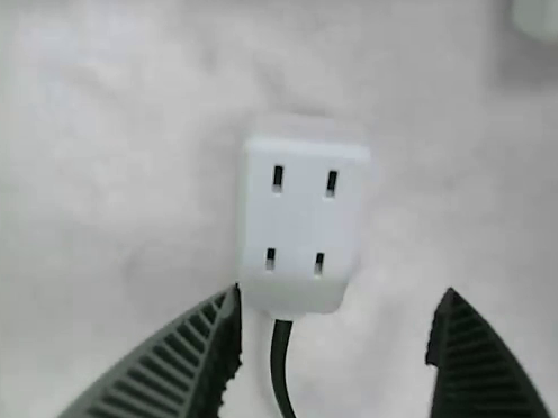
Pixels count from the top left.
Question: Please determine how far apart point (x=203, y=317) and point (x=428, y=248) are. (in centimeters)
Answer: 6.9 centimeters.

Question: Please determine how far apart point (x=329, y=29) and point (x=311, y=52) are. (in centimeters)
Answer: 0.6 centimeters.

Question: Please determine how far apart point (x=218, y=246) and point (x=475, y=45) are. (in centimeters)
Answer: 8.3 centimeters.

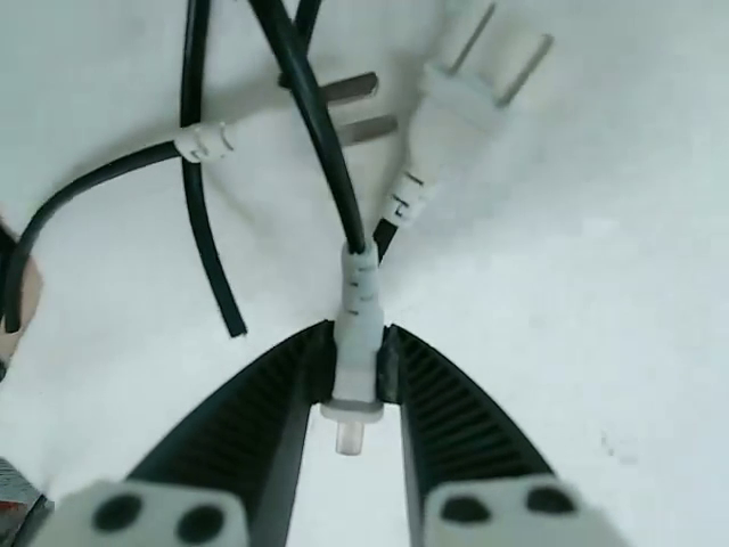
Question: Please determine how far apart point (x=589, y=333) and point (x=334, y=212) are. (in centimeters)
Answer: 7.6 centimeters.

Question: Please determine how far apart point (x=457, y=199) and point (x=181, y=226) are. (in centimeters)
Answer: 7.8 centimeters.

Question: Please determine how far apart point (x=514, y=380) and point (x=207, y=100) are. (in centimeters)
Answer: 11.3 centimeters.

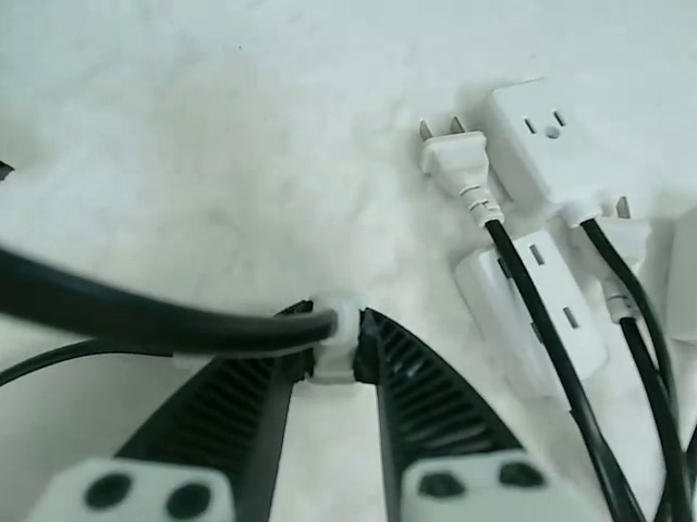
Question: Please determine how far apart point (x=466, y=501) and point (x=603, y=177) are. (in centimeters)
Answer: 13.0 centimeters.

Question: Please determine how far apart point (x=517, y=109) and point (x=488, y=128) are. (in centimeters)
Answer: 1.2 centimeters.

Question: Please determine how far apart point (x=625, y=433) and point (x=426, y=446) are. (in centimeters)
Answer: 10.6 centimeters.

